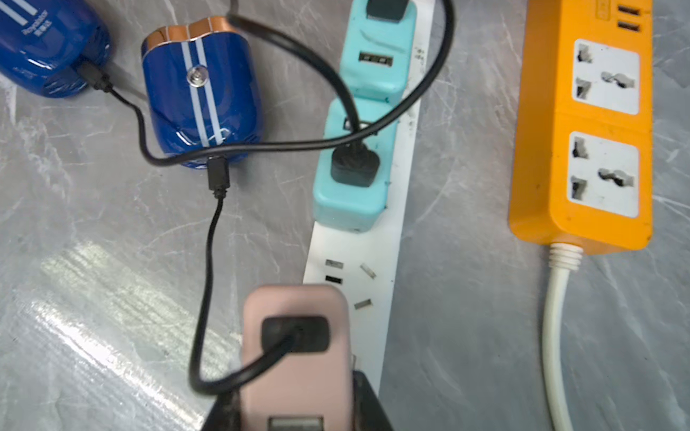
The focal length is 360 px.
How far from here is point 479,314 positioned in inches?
7.86

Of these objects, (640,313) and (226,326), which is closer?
(226,326)

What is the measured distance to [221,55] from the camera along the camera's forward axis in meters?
0.162

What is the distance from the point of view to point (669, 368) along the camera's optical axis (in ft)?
0.697

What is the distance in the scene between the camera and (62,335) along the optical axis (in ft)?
0.532

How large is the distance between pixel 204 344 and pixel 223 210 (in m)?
0.063

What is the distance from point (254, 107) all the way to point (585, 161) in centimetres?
16.2

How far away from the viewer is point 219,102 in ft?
0.523

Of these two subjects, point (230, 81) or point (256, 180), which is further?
point (256, 180)

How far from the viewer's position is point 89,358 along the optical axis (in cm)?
16.3

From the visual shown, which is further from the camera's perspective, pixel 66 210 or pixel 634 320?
pixel 634 320

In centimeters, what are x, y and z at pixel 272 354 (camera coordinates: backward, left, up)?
(-8.0, 1.7, -2.8)

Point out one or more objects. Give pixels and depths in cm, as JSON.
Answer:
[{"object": "white power strip", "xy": [349, 251], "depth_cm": 16.9}, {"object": "pink charger", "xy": [293, 390], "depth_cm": 8.1}]

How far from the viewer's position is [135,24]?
0.625 feet

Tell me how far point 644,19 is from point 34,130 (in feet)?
1.102

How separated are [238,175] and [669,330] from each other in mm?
239

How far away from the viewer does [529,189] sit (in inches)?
7.77

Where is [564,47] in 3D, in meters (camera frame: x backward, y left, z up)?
(-0.197, -0.112, 0.082)
